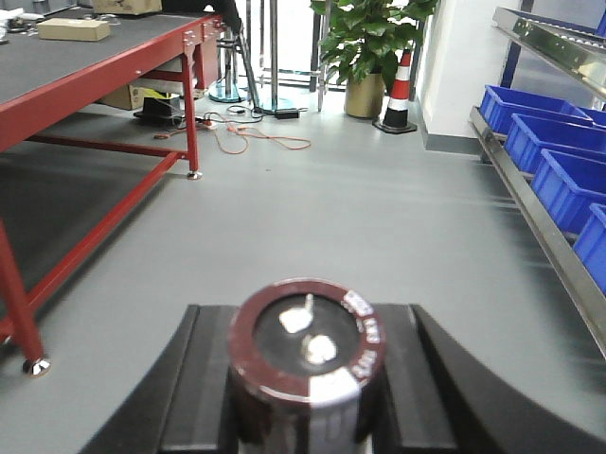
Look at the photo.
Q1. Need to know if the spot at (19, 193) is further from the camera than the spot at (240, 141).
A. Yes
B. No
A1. B. No

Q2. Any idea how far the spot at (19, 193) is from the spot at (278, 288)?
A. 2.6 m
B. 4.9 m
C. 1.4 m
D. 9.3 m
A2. A. 2.6 m

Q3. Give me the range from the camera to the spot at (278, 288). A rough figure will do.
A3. 0.1 m

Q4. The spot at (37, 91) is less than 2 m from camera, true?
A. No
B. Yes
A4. B. Yes

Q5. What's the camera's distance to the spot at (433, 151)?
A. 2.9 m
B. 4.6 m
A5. A. 2.9 m

